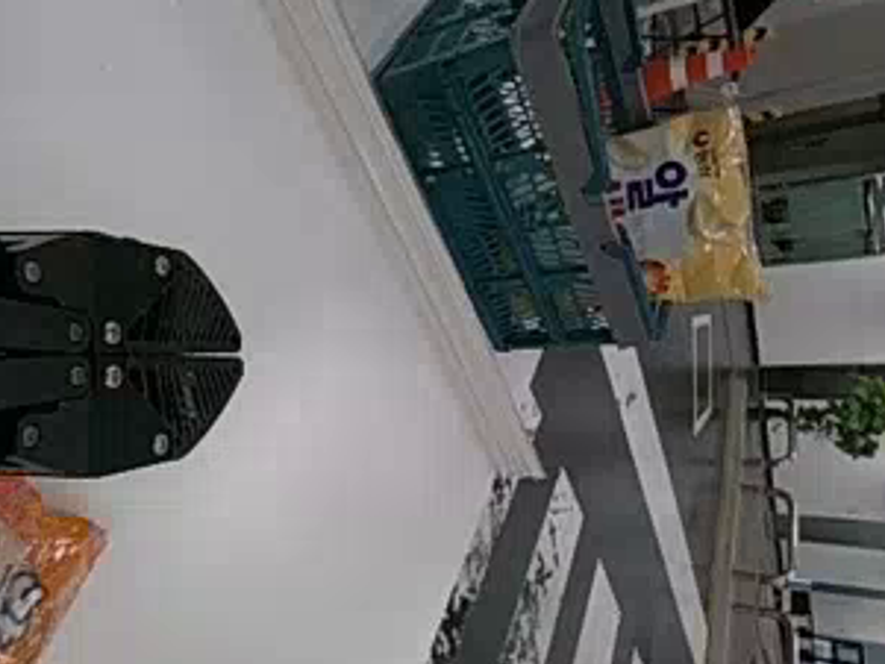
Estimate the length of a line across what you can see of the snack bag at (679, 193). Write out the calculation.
True size ≈ 16.5 cm
Edge pixels: (669, 123), (695, 300)
Size in the image = √((695 − 669)² + (300 − 123)²) = 179 px
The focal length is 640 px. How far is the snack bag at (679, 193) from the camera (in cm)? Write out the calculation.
Distance from the camera = focal length × true size / size in the image = 640 × 16.5 / 179 = 59.0 cm
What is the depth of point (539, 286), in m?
0.565
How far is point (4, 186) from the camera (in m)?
0.263
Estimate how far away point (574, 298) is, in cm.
57.2
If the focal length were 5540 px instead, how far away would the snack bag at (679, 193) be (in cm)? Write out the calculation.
Distance from the camera = focal length × true size / size in the image = 5540 × 16.5 / 179 = 510.7 cm
